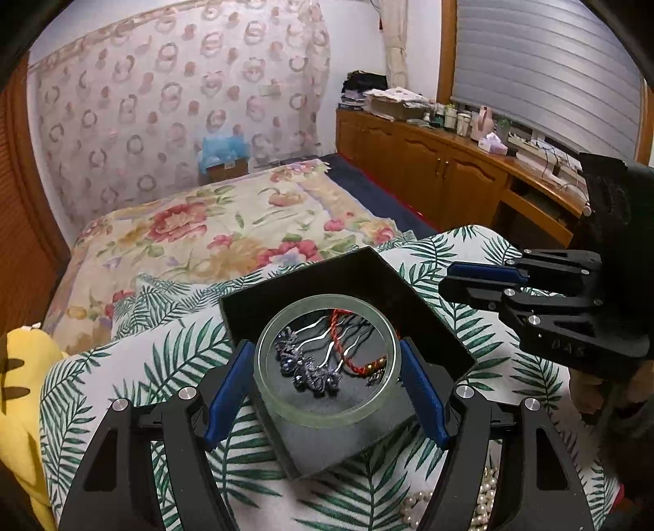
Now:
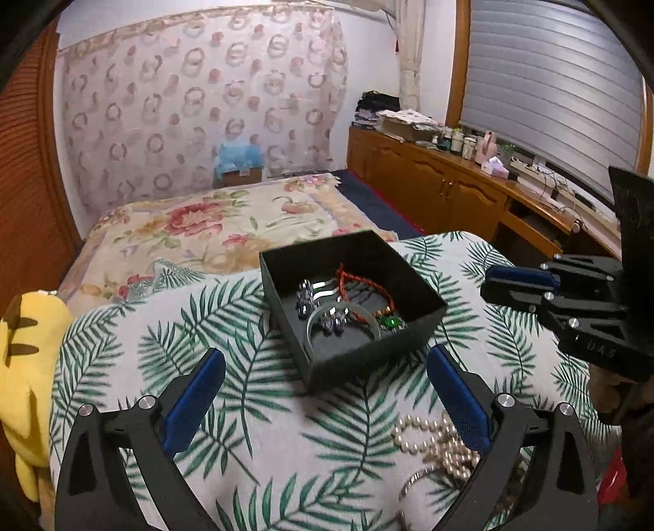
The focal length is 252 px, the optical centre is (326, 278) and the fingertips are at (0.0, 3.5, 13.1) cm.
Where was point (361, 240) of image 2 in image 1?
[355, 260]
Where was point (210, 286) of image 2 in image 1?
[174, 333]
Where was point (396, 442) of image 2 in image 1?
[404, 521]
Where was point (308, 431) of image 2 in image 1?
[302, 516]
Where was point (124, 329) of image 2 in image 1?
[91, 388]
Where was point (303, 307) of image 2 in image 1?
[285, 362]
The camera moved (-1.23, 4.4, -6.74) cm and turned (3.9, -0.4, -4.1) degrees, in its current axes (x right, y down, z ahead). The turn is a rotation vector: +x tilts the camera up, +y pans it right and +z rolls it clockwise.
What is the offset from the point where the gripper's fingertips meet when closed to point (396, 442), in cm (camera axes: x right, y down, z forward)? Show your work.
Match in image 1: (404, 521)
Lens distortion: too large to triangulate
Depth by eye ≈ 15.7 cm
Right of the camera ≈ 5.3 cm
Down from the camera ≈ 12.5 cm
From the fingertips = (right, down, depth) - fingertips = (5.3, 12.5, 15.7) - (0.0, 3.5, 13.1) = (5.3, 9.0, 2.6) cm
If I closed now, would that point be between the fingertips? no
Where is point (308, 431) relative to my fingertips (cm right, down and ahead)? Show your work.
Match in image 1: (302, 516)
Lens distortion: too large to triangulate
Depth by eye ≈ 16.4 cm
Right of the camera ≈ -1.4 cm
Down from the camera ≈ 11.5 cm
From the fingertips = (right, down, depth) - fingertips = (-1.4, 11.5, 16.4) - (0.0, 3.5, 13.1) = (-1.4, 8.0, 3.3) cm
If I closed now, would that point be between the fingertips? no
